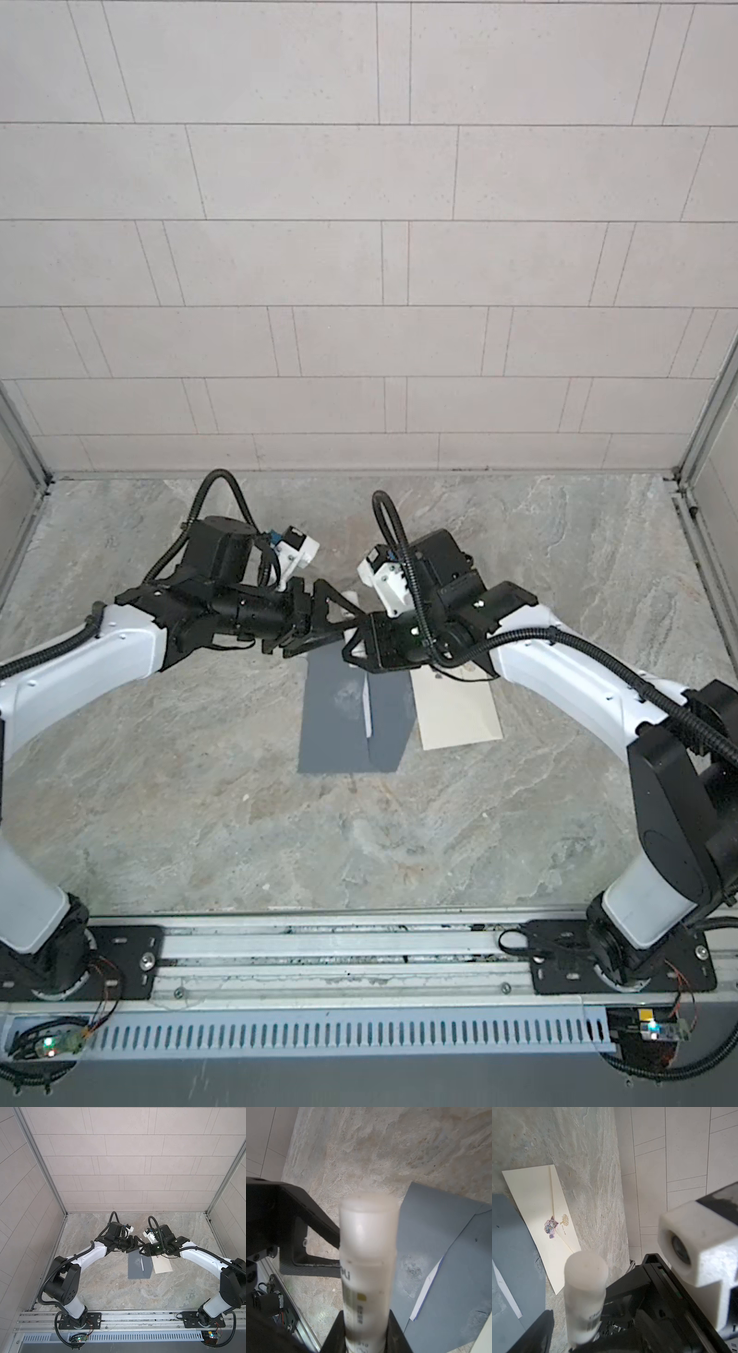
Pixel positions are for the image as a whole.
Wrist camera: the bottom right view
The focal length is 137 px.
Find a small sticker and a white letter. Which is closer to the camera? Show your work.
Small sticker: pixel (550, 1227), depth ≈ 26.8 cm
White letter: pixel (505, 1290), depth ≈ 19.9 cm
Depths: 19.9 < 26.8
Closer to the camera: white letter
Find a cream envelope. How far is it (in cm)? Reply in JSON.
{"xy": [537, 1209], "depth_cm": 24.2}
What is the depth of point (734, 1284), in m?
0.071
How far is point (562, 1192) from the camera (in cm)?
29.5
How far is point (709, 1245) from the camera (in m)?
0.056
